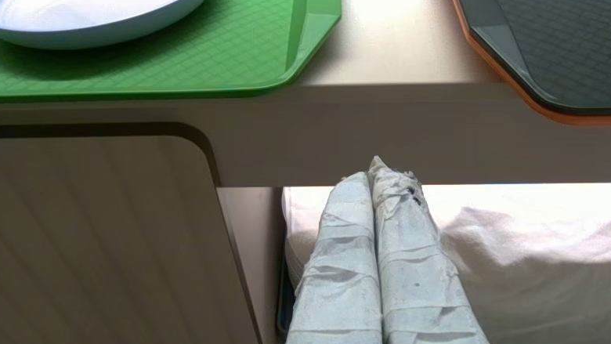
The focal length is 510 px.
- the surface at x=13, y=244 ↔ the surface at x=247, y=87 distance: 0.283 m
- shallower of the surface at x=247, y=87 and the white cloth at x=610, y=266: the surface at x=247, y=87
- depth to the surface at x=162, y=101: 0.335 m
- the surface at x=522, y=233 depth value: 0.588 m
